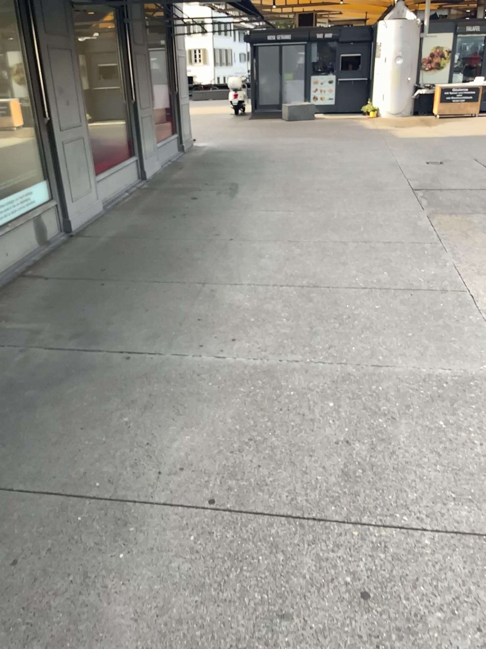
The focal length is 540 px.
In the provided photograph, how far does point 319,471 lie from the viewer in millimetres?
2125

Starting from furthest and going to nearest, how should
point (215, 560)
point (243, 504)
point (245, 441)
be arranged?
point (245, 441) > point (243, 504) > point (215, 560)

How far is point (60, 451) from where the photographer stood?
7.47 ft

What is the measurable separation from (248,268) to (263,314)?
86cm

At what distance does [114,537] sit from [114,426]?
0.66 metres

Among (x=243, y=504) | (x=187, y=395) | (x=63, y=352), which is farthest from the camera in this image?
(x=63, y=352)

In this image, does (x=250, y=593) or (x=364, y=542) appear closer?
(x=250, y=593)

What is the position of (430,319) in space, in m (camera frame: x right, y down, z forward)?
(1.17, 0.01, 3.37)

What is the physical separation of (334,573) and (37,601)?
91cm

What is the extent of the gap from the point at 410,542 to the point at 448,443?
0.59m

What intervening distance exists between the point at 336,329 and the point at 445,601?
183 centimetres

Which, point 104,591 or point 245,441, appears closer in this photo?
point 104,591

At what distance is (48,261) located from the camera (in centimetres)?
466

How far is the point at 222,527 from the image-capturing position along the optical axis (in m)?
1.87

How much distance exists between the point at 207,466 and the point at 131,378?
829 millimetres

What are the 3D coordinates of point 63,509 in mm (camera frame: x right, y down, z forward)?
(-646, 693, 1966)

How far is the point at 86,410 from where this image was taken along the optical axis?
2.55m

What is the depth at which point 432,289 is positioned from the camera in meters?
3.82

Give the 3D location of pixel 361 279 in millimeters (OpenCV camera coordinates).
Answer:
(887, -284, 4020)

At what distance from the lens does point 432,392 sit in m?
2.61

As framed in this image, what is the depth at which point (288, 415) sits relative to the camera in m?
2.47

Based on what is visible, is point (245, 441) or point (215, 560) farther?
point (245, 441)

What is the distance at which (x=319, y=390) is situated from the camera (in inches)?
105
